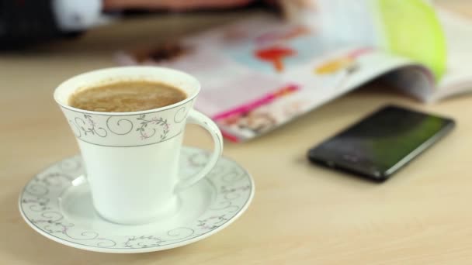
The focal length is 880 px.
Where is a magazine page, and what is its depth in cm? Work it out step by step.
Location: (265, 72)
Edges: (121, 63), (410, 63)
Span in the image = 410 − 121 = 289 px
Real span ≈ 25.1 cm
Depth = focal length × real span ÷ span in the image = 880 × 25.1 ÷ 289 = 76.4 cm
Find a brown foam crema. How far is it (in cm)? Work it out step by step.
Location: (126, 96)
Edges: (68, 99), (185, 93)
Span in the image = √((185 − 68)² + (99 − 93)²) = 117 px
Real span ≈ 7.1 cm
Depth = focal length × real span ÷ span in the image = 880 × 7.1 ÷ 117 = 53.4 cm
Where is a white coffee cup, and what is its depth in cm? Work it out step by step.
Location: (137, 146)
Edges: (123, 67), (147, 221)
Span in the image = √((147 − 123)² + (221 − 67)²) = 156 px
Real span ≈ 9.3 cm
Depth = focal length × real span ÷ span in the image = 880 × 9.3 ÷ 156 = 52.5 cm
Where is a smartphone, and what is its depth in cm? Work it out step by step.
Location: (381, 142)
Edges: (311, 161), (452, 121)
Span in the image = √((452 − 311)² + (161 − 121)²) = 147 px
Real span ≈ 10.4 cm
Depth = focal length × real span ÷ span in the image = 880 × 10.4 ÷ 147 = 62.3 cm
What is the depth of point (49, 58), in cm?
83.6
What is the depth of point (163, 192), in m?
0.53
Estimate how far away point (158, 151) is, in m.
0.52
